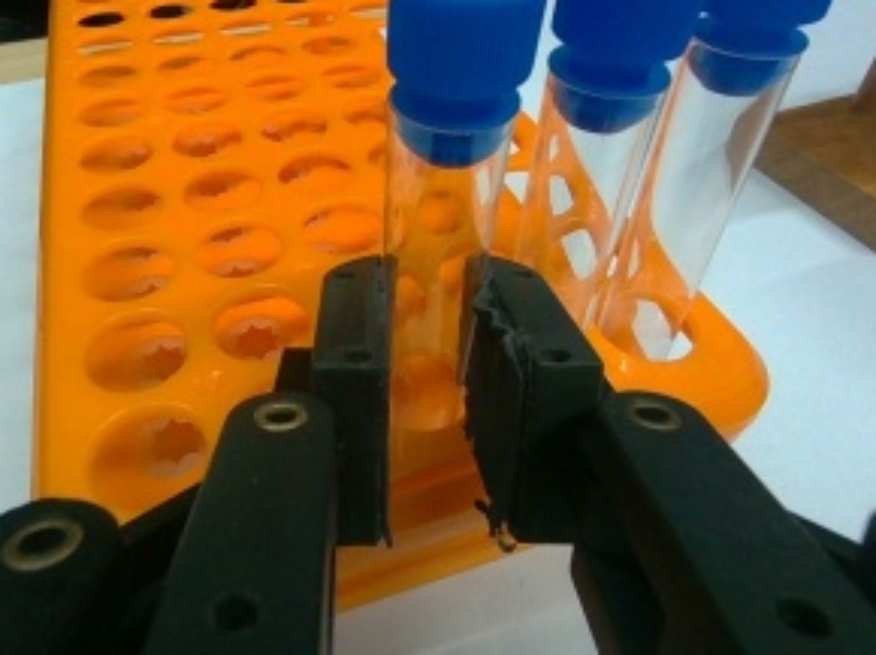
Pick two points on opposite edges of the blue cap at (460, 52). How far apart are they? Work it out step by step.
Physical size ≈ 1.3 cm
Edge pixels: (388, 52), (533, 52)
Apparent size = 533 - 388 = 145 px
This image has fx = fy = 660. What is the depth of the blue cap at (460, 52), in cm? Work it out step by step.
Distance = focal length × physical size / apparent size = 660 × 1.3 / 145 = 5.9 cm
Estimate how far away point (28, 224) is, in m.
0.220
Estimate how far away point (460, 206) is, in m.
0.069
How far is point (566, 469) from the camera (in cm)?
7.7
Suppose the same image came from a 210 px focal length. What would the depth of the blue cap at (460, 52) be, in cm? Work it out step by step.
Distance = focal length × physical size / apparent size = 210 × 1.3 / 145 = 1.9 cm
